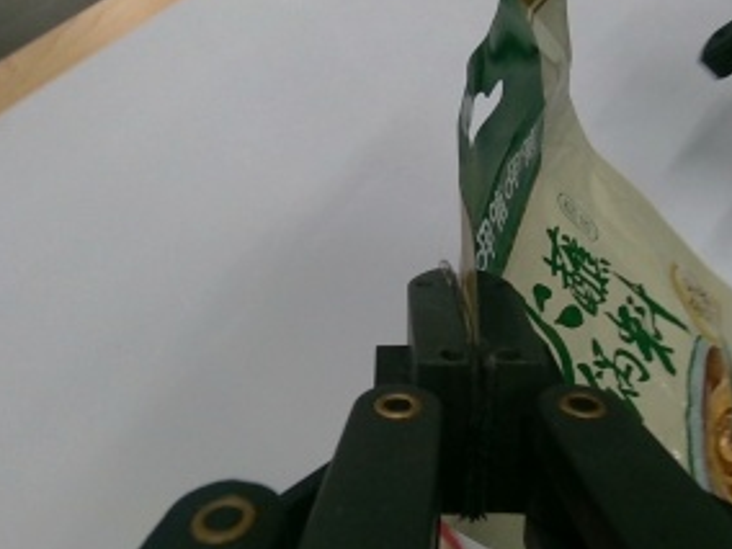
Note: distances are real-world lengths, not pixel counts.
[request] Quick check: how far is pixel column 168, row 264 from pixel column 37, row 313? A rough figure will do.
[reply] 6cm
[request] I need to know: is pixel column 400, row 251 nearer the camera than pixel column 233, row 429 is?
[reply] No
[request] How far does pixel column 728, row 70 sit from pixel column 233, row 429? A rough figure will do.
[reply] 25cm
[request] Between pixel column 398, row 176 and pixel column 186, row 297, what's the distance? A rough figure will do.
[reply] 11cm
